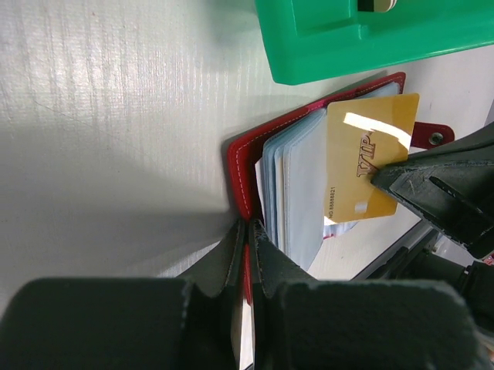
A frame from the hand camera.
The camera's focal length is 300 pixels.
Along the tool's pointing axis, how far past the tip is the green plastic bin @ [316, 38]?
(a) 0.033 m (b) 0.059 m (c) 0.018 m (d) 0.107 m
c
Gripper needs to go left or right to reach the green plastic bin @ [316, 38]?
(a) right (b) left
a
